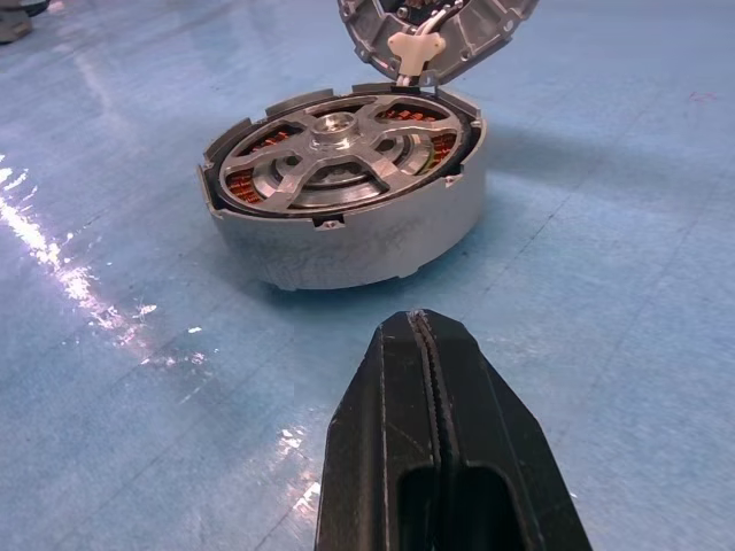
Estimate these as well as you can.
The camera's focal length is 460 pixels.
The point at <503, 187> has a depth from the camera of 17 cm.
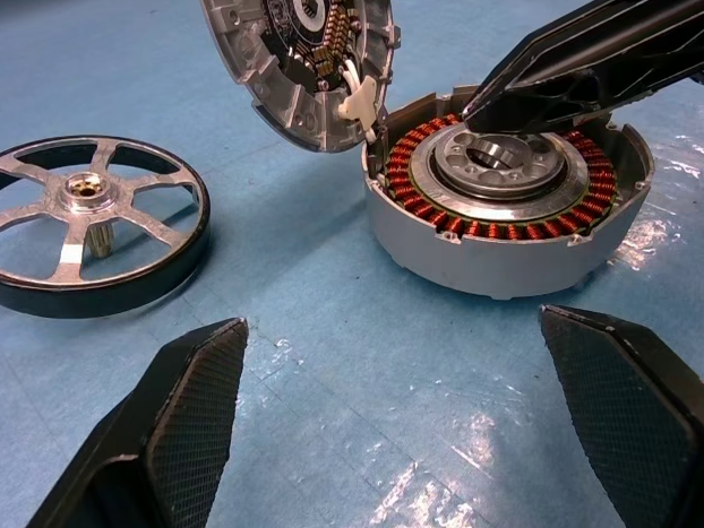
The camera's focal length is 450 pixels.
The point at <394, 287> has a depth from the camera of 16 cm.
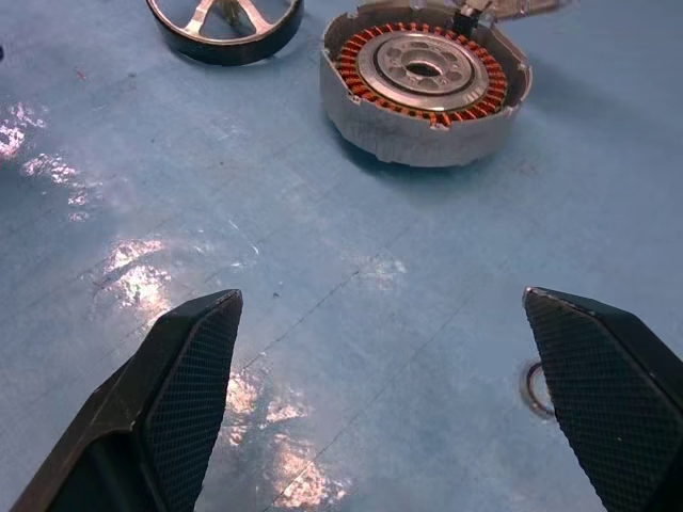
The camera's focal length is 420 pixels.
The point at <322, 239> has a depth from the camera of 18 cm.
